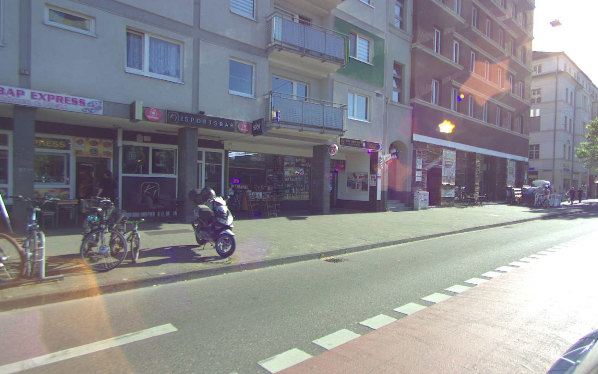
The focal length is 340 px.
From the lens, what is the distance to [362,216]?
1470 centimetres

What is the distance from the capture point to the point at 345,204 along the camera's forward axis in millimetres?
19824

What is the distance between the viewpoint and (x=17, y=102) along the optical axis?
840 centimetres

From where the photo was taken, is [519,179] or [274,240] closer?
[274,240]

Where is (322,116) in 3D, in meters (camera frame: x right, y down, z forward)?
(0.97, -2.75, 13.83)

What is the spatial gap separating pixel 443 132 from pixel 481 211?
17.9ft

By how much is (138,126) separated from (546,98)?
157 feet

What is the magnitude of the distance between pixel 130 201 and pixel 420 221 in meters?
11.2

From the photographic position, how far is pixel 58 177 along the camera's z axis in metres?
11.2

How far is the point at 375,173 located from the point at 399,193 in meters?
2.97

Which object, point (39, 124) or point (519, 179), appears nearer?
point (39, 124)

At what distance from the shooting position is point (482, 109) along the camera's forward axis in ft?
84.1

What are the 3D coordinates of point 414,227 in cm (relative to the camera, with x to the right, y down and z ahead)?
(409, 138, 1209)

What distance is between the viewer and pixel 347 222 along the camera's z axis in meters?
12.5

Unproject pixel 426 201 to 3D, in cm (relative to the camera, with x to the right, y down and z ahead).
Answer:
(755, 82, 2019)

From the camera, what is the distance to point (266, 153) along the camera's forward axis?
18.1 metres

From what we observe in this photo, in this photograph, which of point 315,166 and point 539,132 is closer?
point 315,166

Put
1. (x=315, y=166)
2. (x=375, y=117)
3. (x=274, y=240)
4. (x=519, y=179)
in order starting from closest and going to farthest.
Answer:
1. (x=274, y=240)
2. (x=315, y=166)
3. (x=375, y=117)
4. (x=519, y=179)

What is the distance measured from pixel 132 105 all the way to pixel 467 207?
1938 cm

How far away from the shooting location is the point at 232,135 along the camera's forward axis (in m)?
13.9

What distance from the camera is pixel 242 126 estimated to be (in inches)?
487

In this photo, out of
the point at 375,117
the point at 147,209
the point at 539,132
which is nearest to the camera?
the point at 147,209

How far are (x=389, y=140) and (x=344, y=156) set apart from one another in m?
2.69
